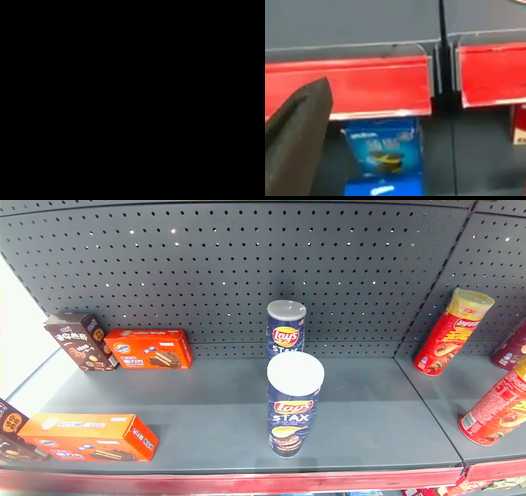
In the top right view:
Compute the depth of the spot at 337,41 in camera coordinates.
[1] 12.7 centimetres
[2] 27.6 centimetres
2
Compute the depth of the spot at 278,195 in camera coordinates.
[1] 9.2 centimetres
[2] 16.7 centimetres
1
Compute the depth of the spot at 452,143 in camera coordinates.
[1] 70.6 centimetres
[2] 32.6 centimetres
1
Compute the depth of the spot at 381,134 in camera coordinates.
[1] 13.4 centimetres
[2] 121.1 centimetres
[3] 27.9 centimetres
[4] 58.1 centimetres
4
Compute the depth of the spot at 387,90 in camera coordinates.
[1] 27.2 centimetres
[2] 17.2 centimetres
1
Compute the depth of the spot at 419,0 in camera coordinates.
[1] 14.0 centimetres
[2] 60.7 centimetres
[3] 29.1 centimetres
3
